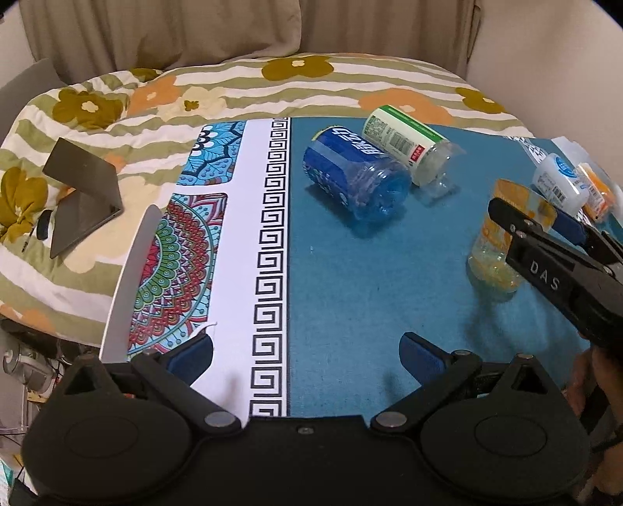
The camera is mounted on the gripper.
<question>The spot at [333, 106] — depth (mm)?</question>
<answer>I'd estimate 740 millimeters.</answer>
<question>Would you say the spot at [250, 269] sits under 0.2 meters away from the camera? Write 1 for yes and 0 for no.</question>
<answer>0</answer>
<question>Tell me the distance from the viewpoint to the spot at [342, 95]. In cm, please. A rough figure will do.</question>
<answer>Maybe 78 centimeters.</answer>
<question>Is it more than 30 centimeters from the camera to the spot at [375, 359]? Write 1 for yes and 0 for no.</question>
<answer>0</answer>
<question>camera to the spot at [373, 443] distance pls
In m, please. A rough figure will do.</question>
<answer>Estimated at 0.05 meters.</answer>
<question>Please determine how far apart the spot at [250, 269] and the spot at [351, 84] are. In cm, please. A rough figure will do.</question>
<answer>86 centimeters or so.</answer>
